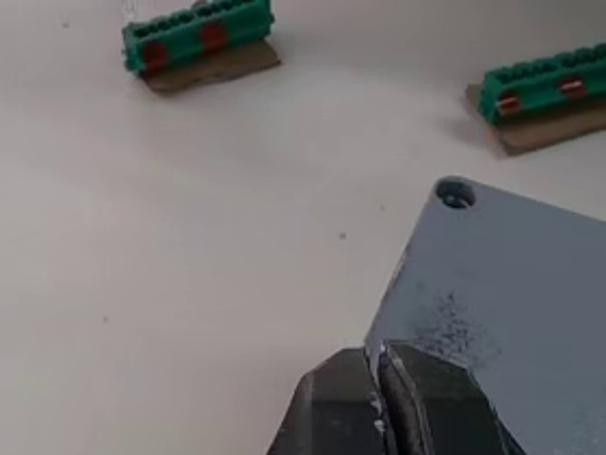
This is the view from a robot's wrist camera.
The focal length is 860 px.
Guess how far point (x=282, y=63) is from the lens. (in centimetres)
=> approx. 26.3 centimeters
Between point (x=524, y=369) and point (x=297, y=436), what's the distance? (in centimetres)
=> approx. 6.8 centimeters
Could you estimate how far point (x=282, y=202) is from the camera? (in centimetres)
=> approx. 22.7 centimeters
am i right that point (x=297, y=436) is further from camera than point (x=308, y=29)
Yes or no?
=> no
